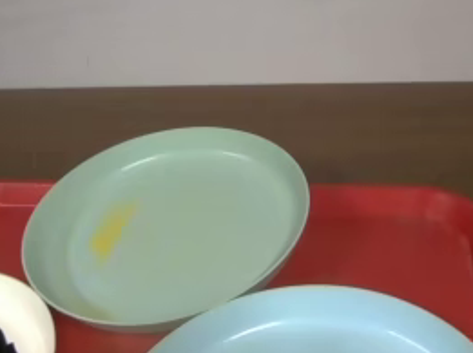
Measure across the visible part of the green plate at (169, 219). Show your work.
Actual span ~ 18.2 cm
Edge pixels: (36, 289), (295, 163)
Span in pixels = sqrt((295 - 36)**2 + (289 - 163)**2) = 288 px
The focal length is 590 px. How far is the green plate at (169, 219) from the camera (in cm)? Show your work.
Distance = focal length * actual span / span in pixels = 590 * 18.2 / 288 = 37.3 cm
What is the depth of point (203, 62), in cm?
63.9
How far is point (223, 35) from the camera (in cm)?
62.0
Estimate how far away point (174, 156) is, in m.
0.458
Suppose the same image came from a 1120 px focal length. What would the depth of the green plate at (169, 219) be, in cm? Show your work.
Distance = focal length * actual span / span in pixels = 1120 * 18.2 / 288 = 70.8 cm
